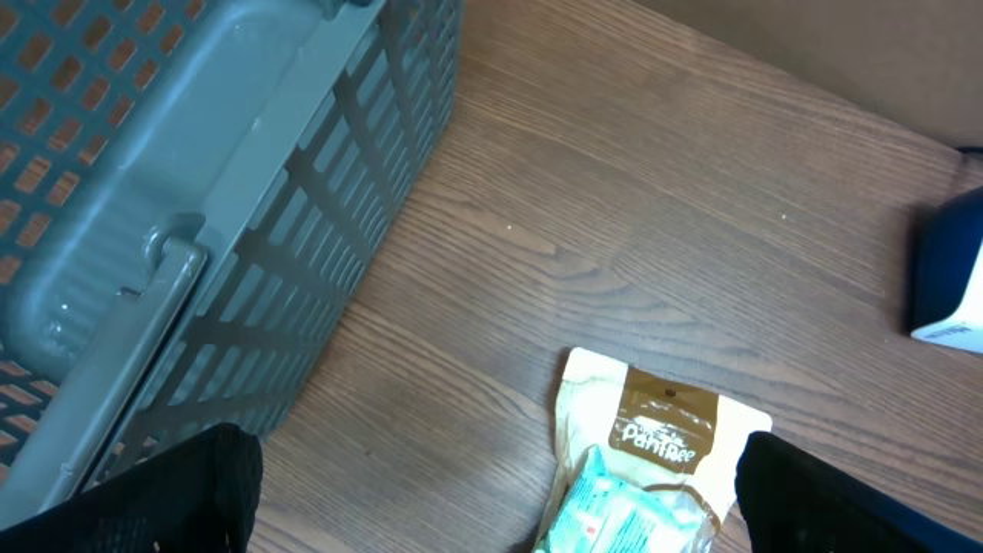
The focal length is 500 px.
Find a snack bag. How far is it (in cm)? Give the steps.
Pixel: (653, 435)
Edge pixels: (556, 449), (730, 507)
Span in the image = √((730 - 556)² + (507 - 449)²) = 183 px
Physical span ≈ 12.8 cm
Depth = focal length × physical span / span in the image = 500 × 12.8 / 183 = 35.0 cm
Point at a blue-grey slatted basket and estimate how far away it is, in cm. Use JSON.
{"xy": [223, 123], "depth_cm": 42.0}
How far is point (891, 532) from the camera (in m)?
0.06
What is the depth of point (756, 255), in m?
0.42
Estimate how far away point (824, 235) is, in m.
0.43
